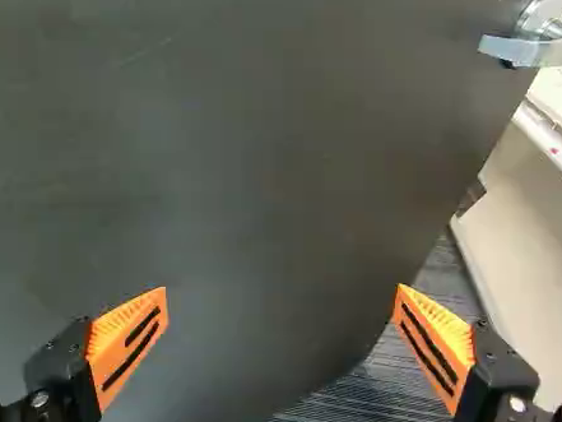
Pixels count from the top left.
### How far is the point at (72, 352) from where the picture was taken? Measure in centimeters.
11.2 cm

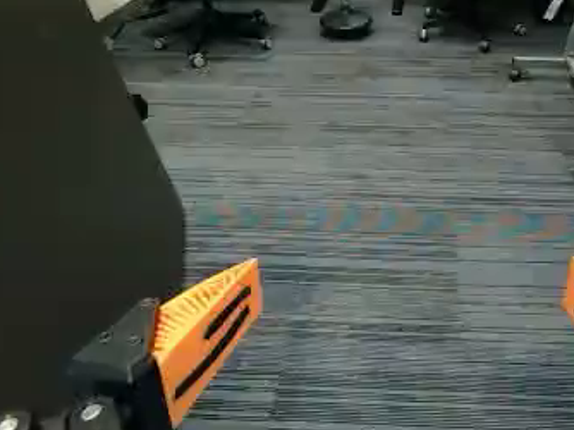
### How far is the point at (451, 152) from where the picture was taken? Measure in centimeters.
150.1 cm

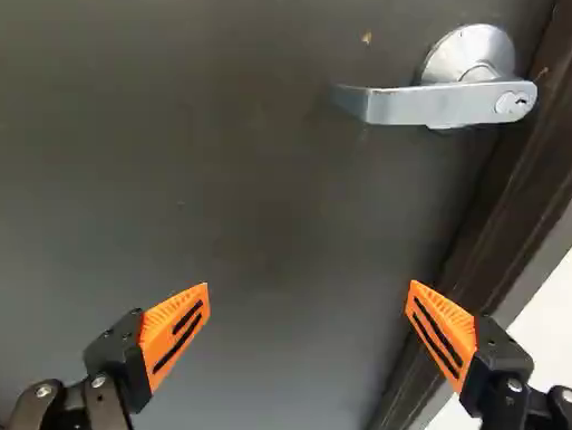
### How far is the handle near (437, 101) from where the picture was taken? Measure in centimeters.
18.3 cm

